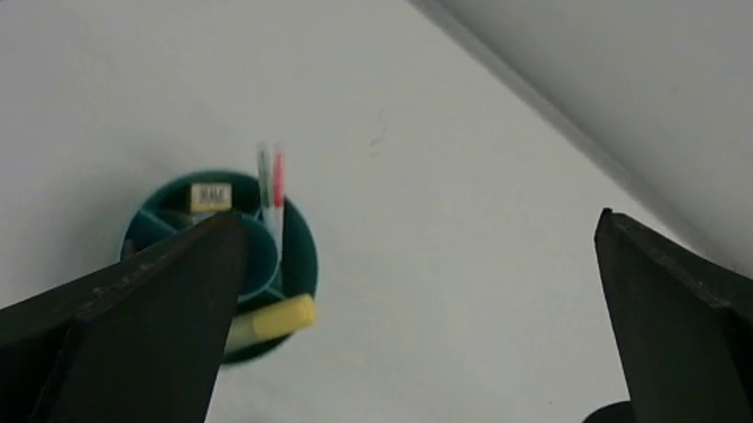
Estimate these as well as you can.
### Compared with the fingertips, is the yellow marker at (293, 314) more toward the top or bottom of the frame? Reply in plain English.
The yellow marker at (293, 314) is closer to the bottom edge than the fingertips.

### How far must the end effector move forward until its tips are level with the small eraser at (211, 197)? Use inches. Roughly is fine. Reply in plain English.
Ignoring sideways offset, the small eraser at (211, 197) is ahead of the fingertips along the gripper's pointing direction by 8 inches.

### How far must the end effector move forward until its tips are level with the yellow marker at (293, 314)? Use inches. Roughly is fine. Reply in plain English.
Ignoring sideways offset, the yellow marker at (293, 314) is ahead of the fingertips along the gripper's pointing direction by 5 inches.

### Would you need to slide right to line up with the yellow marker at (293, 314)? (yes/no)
No.

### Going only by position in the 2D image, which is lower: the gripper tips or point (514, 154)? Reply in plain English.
In the 2D image, the gripper tips appear lower than point (514, 154).

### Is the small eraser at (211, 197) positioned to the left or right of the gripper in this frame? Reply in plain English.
For alignment with the small eraser at (211, 197), the direction of travel is left.

